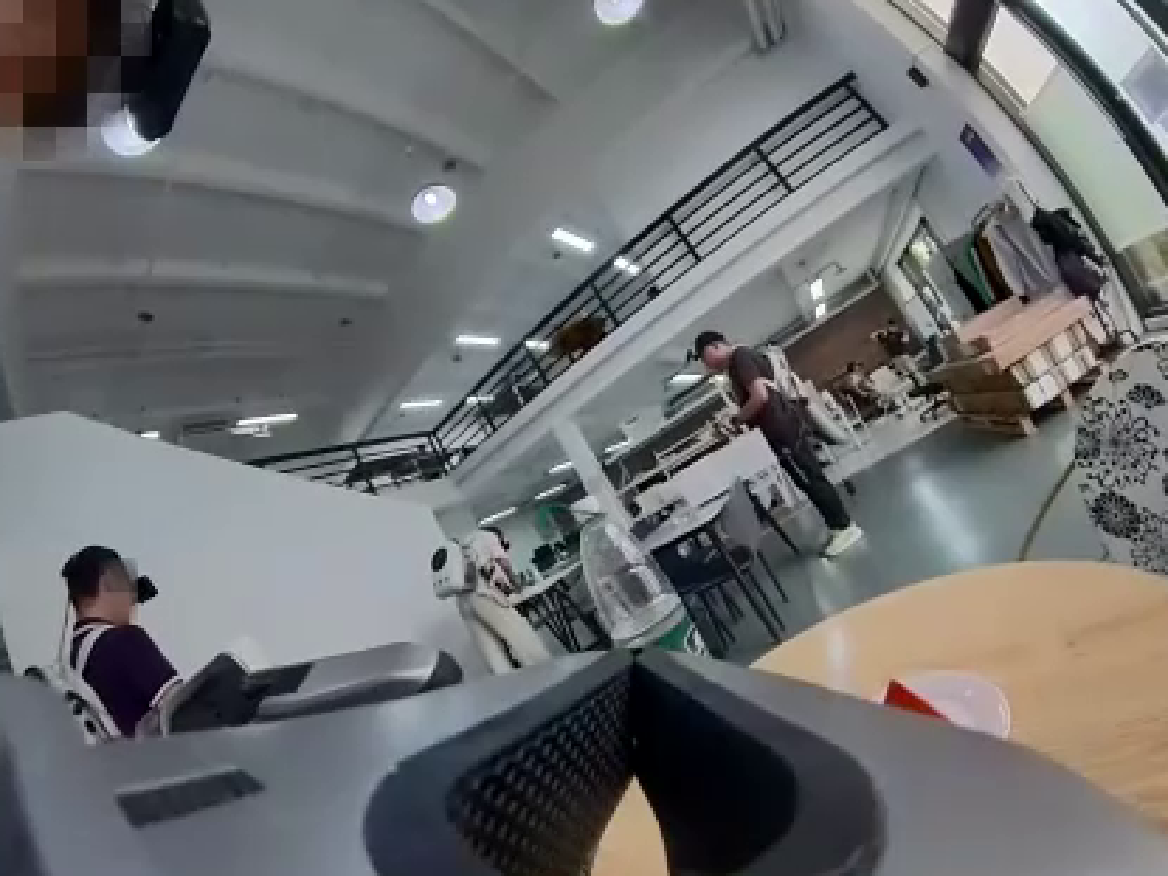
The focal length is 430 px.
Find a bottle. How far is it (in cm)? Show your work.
Location: (640, 604)
Opposite edges: (600, 614), (663, 578)
Apparent size = √((663 − 600)² + (614 − 578)²) = 73 px
True size ≈ 7.5 cm
Depth = focal length × true size ÷ apparent size = 430 × 7.5 ÷ 73 = 44.2 cm
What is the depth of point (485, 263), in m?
5.28
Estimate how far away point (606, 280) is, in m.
5.10
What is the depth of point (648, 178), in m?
4.49
